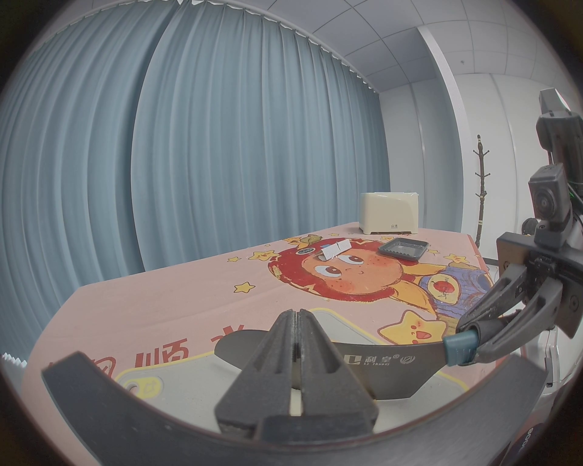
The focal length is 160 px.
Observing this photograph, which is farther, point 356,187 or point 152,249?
point 356,187

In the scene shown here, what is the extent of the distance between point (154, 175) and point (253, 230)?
68.3 centimetres

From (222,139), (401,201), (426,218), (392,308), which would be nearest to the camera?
(392,308)

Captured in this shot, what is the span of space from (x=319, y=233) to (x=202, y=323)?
53.2 cm

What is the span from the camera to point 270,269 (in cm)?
33.3

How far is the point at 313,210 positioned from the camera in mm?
1374

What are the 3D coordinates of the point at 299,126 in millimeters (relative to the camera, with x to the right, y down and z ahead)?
(75, -895, 1179)

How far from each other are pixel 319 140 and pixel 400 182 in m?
1.85

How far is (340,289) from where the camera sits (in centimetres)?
23.8

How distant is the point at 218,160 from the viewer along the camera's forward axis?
0.86m

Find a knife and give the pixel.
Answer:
(377, 364)

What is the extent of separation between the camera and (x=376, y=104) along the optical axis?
2.08 meters

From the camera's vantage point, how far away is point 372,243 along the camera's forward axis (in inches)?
18.16

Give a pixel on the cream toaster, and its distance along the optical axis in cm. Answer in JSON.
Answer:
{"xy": [389, 213], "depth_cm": 53.1}

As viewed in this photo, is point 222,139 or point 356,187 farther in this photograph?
point 356,187

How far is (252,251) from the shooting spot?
0.45 meters

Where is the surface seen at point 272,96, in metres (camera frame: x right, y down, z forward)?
(-0.142, -1.066, 1.004)

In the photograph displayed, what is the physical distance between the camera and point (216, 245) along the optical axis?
0.89 m

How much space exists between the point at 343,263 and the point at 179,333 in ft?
1.04
